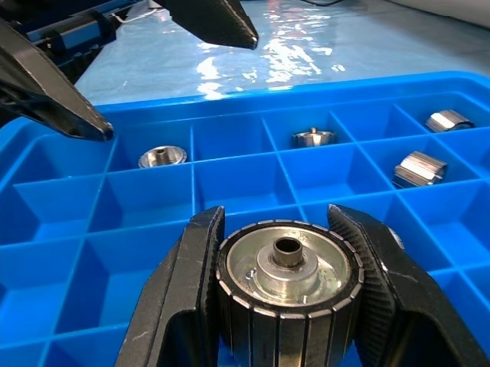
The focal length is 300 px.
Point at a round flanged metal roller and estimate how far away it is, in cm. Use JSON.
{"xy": [289, 275], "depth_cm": 6.5}
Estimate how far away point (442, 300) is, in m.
0.058
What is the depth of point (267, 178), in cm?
19.7
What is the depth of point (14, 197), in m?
0.175
